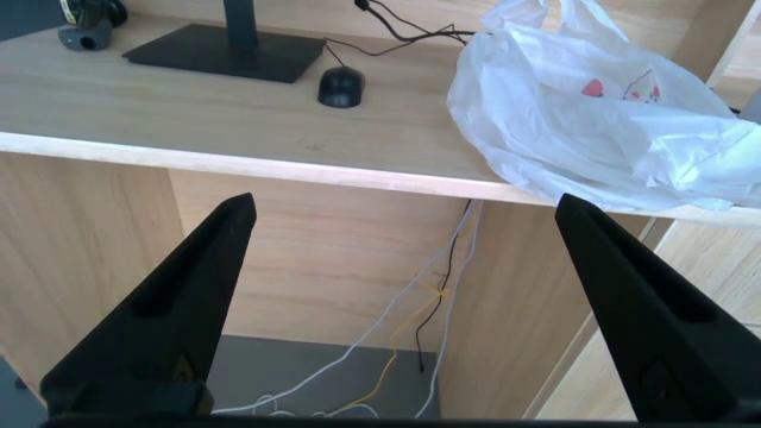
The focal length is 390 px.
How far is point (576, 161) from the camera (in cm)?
26.8
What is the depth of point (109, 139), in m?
0.320
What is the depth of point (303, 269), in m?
1.028
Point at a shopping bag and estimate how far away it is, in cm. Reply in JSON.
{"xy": [595, 107], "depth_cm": 24.9}
